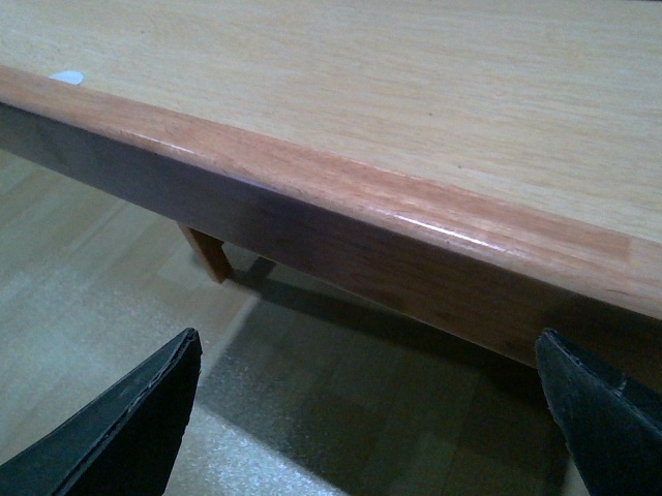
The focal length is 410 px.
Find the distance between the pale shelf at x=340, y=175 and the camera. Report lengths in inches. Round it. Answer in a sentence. From the viewpoint of this photo, the pale shelf at x=340, y=175 is 5 in away.
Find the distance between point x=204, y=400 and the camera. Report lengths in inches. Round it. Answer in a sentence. From the viewpoint of this photo, point x=204, y=400 is 32 in away.
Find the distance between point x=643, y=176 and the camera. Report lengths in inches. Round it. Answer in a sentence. From the viewpoint of this photo, point x=643, y=176 is 5 in away.
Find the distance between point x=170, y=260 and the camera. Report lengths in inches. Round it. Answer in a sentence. From the viewpoint of this photo, point x=170, y=260 is 41 in away.
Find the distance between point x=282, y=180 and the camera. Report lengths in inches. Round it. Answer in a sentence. From the viewpoint of this photo, point x=282, y=180 is 5 in away.
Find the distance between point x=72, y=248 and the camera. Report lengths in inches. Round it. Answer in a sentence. From the viewpoint of this photo, point x=72, y=248 is 43 in away.
